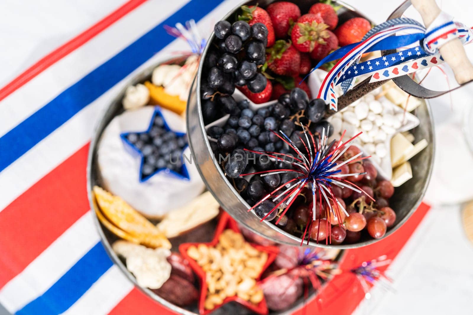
Operator: Depth to the firework decoration pick located at (311, 175), please. Answer in mm.
Robot: 318 millimetres
Operator: Which one is more distant from the lens: the brie cheese wheel located at (129, 166) or the fresh strawberry located at (309, 32)?
Robot: the brie cheese wheel
Operator: Can you tell how far the blue star-shaped bowl located at (137, 149) is from the camera? Answer in mm.
Robot: 451 millimetres
Operator: Tell me the distance from the viewpoint to the spot at pixel (400, 124). Answer in mm.
Robot: 400 millimetres
Operator: what is distance of the spot at pixel (448, 144) to the camera
Answer in mm.
Robot: 527 millimetres
Operator: Give the 3D distance separating the brie cheese wheel located at (129, 166) and the spot at pixel (448, 144). Answer in mm.
Robot: 423 millimetres
Operator: Find the depth of the spot at pixel (122, 17). Answer in mm.
Robot: 475 millimetres
Operator: How far off is the spot at pixel (356, 262) from whoever took this picture? Answer in mm.
Robot: 518 millimetres
